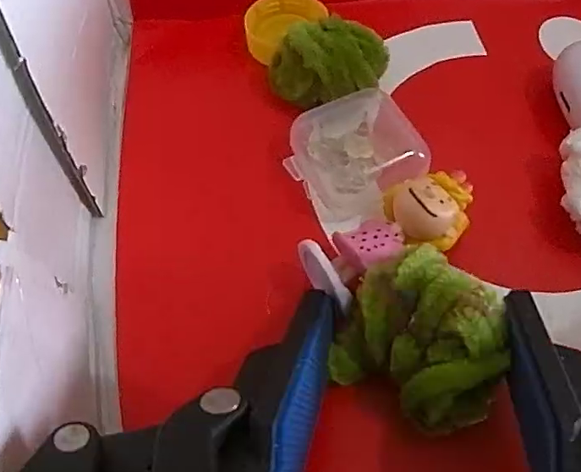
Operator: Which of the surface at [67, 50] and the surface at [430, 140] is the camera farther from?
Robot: I'd go with the surface at [430, 140].
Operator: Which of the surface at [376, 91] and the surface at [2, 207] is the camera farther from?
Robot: I'd go with the surface at [376, 91].
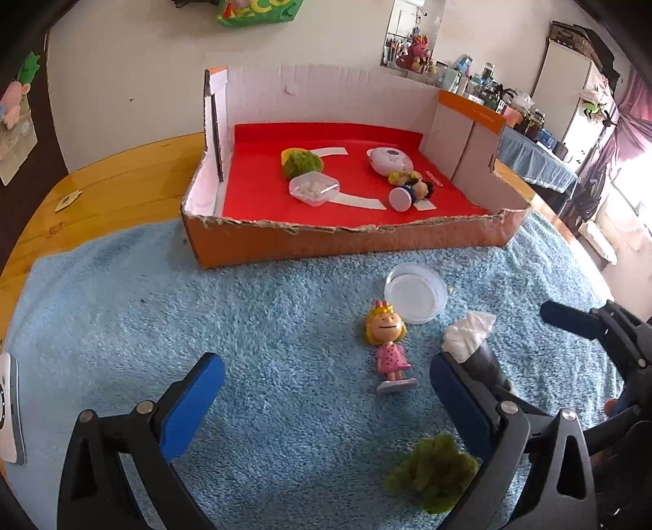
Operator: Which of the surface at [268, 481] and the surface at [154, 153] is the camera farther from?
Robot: I'd go with the surface at [154, 153].
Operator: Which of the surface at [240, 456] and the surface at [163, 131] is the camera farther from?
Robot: I'd go with the surface at [163, 131].
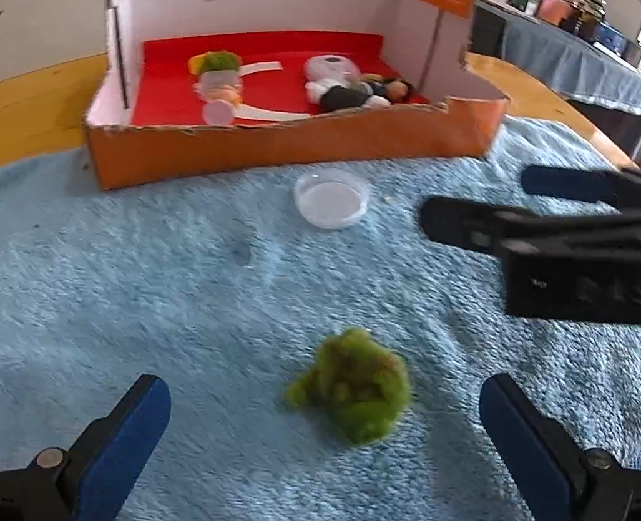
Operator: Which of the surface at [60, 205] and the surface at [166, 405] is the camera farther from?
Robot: I'd go with the surface at [60, 205].
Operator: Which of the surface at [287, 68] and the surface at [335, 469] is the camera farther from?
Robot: I'd go with the surface at [287, 68].
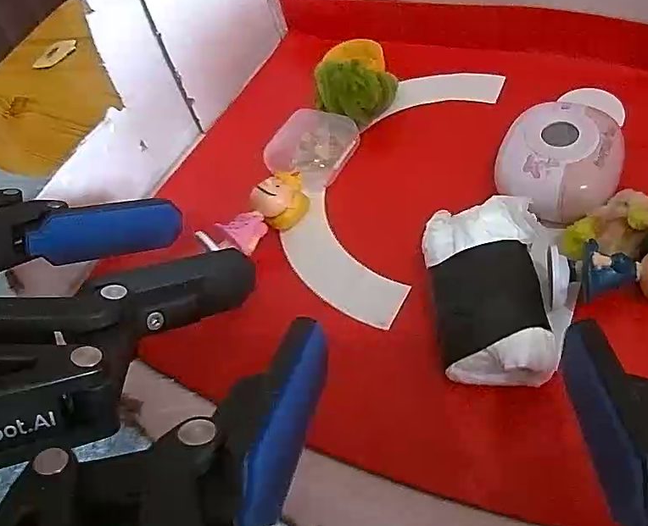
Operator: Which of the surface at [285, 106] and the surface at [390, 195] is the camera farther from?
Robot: I'd go with the surface at [285, 106].
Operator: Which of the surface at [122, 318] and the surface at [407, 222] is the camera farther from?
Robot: I'd go with the surface at [407, 222].
